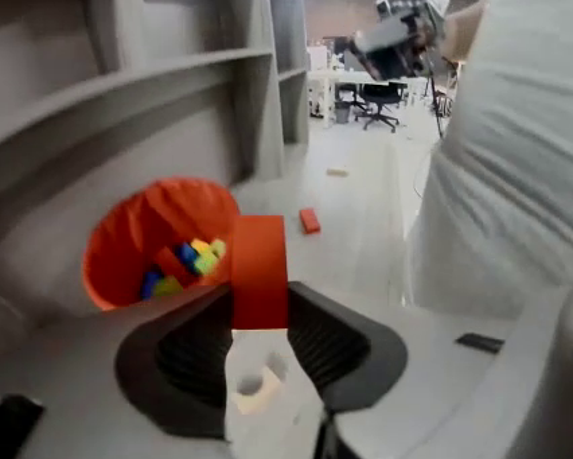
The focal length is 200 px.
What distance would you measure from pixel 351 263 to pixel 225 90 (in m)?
0.481

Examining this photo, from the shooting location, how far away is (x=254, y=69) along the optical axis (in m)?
0.367

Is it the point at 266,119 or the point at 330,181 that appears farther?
the point at 330,181

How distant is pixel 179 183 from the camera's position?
0.237 m

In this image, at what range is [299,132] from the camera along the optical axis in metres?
0.715

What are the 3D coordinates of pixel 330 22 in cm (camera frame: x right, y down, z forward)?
(120.6, -442.8, 305.7)

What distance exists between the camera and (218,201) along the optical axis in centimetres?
25.0

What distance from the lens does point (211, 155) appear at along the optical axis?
0.447m

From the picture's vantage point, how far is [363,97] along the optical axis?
2395mm

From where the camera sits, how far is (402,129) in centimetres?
244.6

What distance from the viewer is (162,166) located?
0.322 metres

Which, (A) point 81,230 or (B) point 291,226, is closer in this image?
(A) point 81,230

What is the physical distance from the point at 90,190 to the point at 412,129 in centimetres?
331.7

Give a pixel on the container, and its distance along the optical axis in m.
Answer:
(121, 246), 0.207 m

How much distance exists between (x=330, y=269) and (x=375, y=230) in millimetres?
143

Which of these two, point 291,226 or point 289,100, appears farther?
point 289,100

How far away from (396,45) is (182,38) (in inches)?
14.83

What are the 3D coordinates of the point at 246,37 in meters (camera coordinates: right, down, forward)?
(-0.072, -0.417, 0.313)
